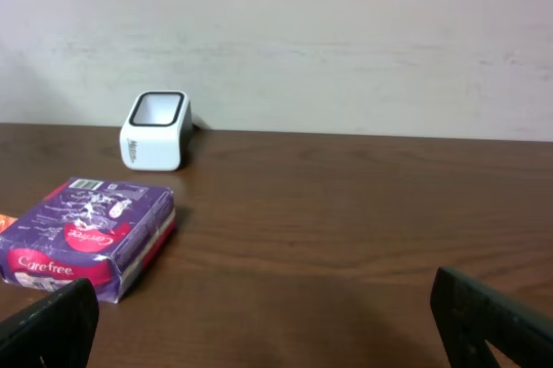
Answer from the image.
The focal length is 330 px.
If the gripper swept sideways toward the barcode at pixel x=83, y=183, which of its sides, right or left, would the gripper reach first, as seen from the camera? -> Right.
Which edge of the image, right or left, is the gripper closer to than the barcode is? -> Right.
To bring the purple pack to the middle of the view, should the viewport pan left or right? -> Left.
